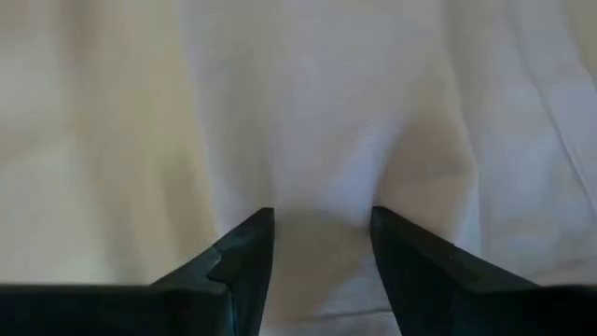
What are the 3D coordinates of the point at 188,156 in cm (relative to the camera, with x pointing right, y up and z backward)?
(-4.1, 0.4, -11.4)

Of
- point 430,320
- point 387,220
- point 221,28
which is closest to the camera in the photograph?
point 430,320

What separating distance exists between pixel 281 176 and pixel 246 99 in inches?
1.23

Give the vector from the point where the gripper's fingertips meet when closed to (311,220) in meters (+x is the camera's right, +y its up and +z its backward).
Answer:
(-0.006, 0.000, 0.003)

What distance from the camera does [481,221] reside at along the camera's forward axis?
100mm

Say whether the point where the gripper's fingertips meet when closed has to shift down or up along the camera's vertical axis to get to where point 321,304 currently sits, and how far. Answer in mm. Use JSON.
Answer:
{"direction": "down", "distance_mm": 30}

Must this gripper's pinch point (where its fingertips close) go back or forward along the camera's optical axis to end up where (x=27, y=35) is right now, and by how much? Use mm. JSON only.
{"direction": "forward", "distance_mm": 23}

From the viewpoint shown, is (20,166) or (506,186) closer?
(506,186)

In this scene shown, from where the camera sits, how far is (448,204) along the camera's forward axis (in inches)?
3.96

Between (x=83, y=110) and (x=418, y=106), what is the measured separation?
0.135 m

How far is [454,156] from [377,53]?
4.4 centimetres

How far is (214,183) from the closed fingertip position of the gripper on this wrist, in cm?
4.4

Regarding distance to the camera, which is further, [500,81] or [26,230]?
[26,230]

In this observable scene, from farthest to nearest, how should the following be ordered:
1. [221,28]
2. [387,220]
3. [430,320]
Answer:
[221,28] > [387,220] > [430,320]

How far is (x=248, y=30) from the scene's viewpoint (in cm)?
11.1

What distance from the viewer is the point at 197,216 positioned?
0.373 ft

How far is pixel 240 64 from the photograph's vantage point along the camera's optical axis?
11.2cm

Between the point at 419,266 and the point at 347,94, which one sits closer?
the point at 419,266

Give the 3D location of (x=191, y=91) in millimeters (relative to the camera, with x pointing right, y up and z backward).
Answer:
(-40, 29, -114)

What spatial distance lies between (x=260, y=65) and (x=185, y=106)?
33 millimetres

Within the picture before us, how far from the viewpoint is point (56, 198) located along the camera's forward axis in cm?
13.0

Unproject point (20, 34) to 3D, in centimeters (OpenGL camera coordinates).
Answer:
(-12.3, 5.9, -13.3)

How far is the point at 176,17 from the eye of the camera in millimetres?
118

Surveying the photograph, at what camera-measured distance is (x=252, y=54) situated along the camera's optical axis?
11.1 cm

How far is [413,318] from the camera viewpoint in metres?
0.077

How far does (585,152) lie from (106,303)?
13.6 centimetres

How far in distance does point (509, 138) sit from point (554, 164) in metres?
0.017
